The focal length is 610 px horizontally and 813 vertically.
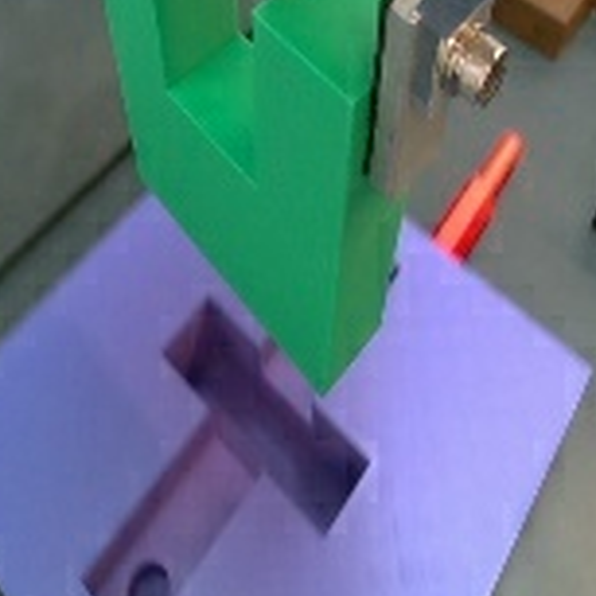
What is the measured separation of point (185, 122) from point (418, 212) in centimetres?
25.1

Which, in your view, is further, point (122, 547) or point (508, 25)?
point (508, 25)

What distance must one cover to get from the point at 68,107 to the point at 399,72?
1.115 feet

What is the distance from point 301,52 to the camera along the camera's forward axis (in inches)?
5.08

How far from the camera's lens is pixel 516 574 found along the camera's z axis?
12.27 inches

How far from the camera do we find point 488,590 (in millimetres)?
257

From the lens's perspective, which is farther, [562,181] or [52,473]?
[562,181]

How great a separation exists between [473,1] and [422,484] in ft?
0.649

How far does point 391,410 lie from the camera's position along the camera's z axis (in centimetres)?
29.0

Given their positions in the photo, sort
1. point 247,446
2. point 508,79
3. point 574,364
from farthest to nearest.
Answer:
point 508,79
point 247,446
point 574,364

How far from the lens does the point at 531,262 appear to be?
0.392 m

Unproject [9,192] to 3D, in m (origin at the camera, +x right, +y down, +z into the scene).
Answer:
(-0.182, -0.050, 0.382)

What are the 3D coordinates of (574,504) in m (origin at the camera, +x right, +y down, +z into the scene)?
(0.146, 0.081, 0.326)

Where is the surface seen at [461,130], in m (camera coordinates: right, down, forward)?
(0.121, -0.093, 0.442)

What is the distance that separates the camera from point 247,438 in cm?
32.8

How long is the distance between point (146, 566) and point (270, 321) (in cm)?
12.9

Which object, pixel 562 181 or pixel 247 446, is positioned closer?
pixel 247 446

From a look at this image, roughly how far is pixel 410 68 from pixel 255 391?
0.775ft

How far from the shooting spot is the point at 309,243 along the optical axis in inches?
6.43

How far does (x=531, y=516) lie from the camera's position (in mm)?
324

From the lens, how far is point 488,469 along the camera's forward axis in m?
0.278

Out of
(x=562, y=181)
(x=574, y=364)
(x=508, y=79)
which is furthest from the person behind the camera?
(x=508, y=79)

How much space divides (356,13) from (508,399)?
199mm
